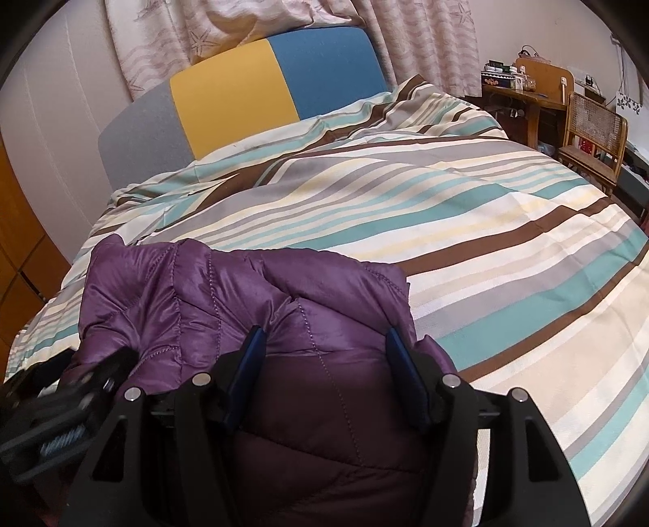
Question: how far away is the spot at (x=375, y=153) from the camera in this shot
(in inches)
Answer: 10.5 in or so.

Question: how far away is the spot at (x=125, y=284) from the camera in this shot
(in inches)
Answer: 5.0 in or so.

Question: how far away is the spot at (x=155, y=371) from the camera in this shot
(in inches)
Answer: 3.9 in or so.

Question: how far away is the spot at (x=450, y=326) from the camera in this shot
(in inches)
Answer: 5.1 in or so.

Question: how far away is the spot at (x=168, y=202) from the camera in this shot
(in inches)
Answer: 17.2 in or so.

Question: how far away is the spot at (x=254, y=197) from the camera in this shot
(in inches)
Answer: 11.2 in or so.

